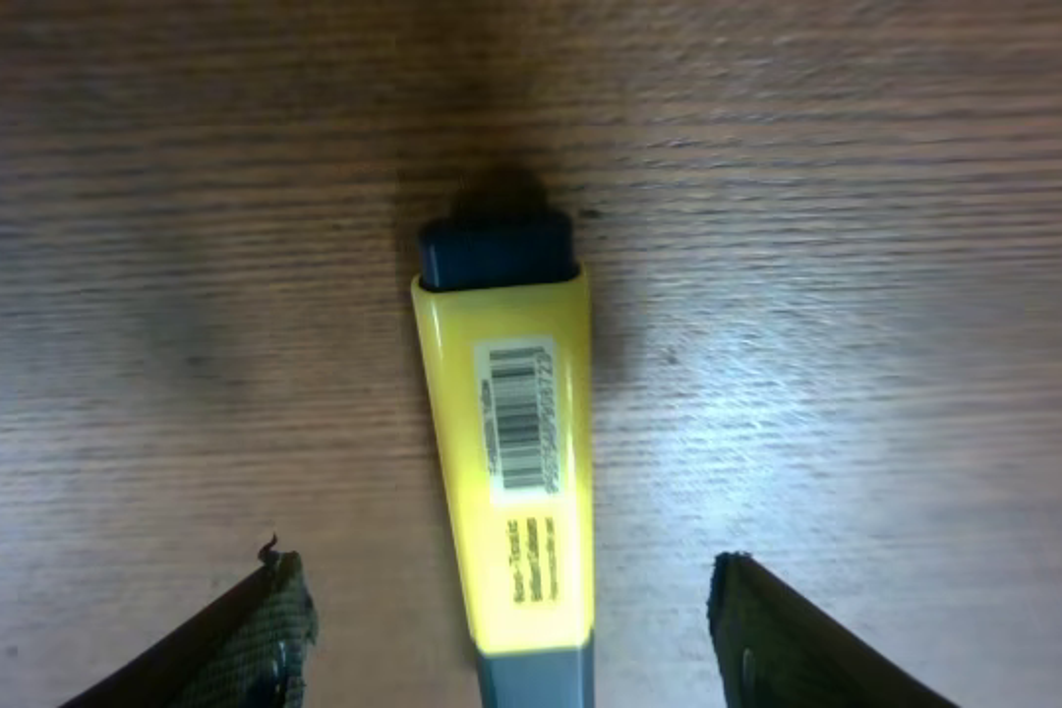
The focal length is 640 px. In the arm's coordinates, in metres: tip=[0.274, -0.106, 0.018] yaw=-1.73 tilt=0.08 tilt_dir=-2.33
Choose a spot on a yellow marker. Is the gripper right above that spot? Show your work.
Yellow marker: at (520, 490)
Where the gripper would land: (509, 518)
Error right in the picture ≈ 0.002 m
Error up in the picture ≈ 0.005 m
Picture right, in the arm's axes = (cos(yaw), sin(yaw)) = (cos(-1.73), sin(-1.73)) = (-0.159, -0.987)
Picture up, in the arm's axes = (-sin(yaw), cos(yaw)) = (0.987, -0.159)
Move = error right × picture right + error up × picture up = 0.002 × (-0.159, -0.987) + 0.005 × (0.987, -0.159) = (0.005, -0.003) m
New position = tip + move = (0.274, -0.106) + (0.005, -0.003) = (0.279, -0.109) m
Distance to move = √(0.005² + (-0.003)²) = 0.006 m
Lined up (within 0.02 m)? 0.006 < 0.02, so yes
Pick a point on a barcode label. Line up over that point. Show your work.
Barcode label: at (522, 417)
Where the gripper would land: (509, 518)
Error right in the picture ≈ 0.003 m
Error up in the picture ≈ 0.020 m
Picture right, in the arm's axes = (cos(yaw), sin(yaw)) = (cos(-1.73), sin(-1.73)) = (-0.159, -0.987)
Picture up, in the arm's axes = (-sin(yaw), cos(yaw)) = (0.987, -0.159)
Move = error right × picture right + error up × picture up = 0.003 × (-0.159, -0.987) + 0.020 × (0.987, -0.159) = (0.019, -0.006) m
New position = tip + move = (0.274, -0.106) + (0.019, -0.006) = (0.293, -0.112) m
Distance to move = √(0.019² + (-0.006)²) = 0.01992 m
Already lined up (within 0.02 m)? 0.01992 < 0.02, so yes
